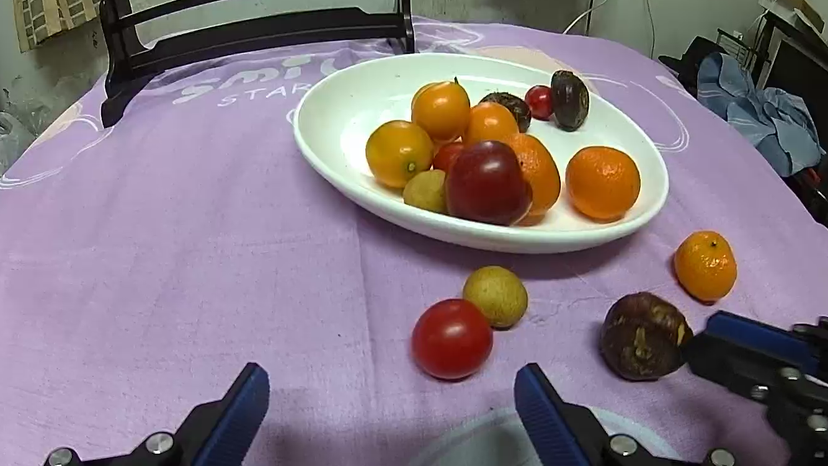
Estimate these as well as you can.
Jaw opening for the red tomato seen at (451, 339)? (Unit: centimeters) About 2.9 cm
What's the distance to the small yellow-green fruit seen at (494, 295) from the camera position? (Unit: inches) About 5.8 in
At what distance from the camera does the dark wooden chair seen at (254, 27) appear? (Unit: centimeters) About 34.6 cm
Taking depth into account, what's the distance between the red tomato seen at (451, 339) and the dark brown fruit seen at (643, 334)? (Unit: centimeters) About 7.8 cm
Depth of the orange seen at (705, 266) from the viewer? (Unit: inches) About 6.2 in
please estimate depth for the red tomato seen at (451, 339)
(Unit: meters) About 0.131 m
